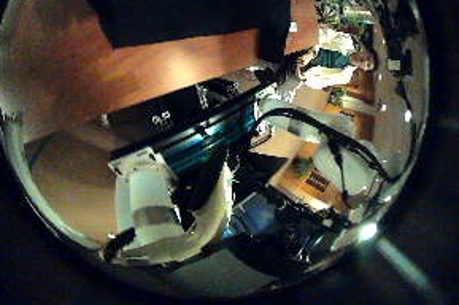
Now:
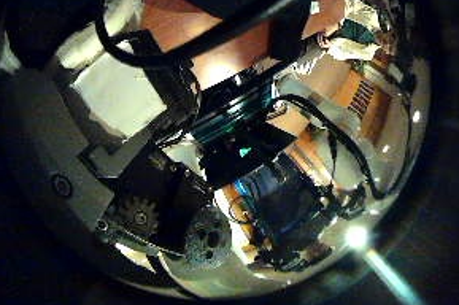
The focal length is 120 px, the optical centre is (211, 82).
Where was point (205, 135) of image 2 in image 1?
[179, 161]
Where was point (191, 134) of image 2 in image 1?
[162, 155]
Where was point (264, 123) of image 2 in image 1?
[248, 151]
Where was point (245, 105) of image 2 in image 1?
[226, 126]
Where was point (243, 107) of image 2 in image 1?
[224, 128]
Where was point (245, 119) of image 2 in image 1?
[226, 144]
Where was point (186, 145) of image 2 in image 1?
[156, 170]
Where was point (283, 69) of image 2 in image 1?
[265, 88]
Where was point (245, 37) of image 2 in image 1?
[226, 40]
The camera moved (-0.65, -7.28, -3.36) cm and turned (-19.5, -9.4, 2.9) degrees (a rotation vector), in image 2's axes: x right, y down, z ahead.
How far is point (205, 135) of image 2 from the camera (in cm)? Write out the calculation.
In image 1: (179, 161)
Lens distortion: too large to triangulate
Estimated depth ≈ 39.5 cm
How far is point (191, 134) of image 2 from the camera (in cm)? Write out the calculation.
In image 1: (162, 155)
Lens distortion: too large to triangulate
Estimated depth ≈ 36.2 cm
